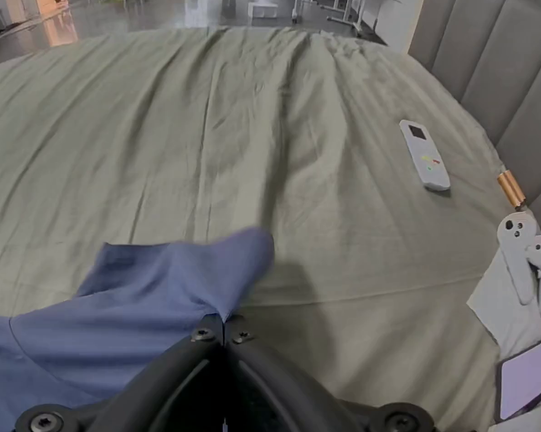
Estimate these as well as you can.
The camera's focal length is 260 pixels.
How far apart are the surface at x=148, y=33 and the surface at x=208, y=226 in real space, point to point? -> Around 68.6 centimetres.
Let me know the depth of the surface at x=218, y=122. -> Around 33.1 centimetres.
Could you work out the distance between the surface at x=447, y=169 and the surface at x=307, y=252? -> Around 29.5 centimetres.
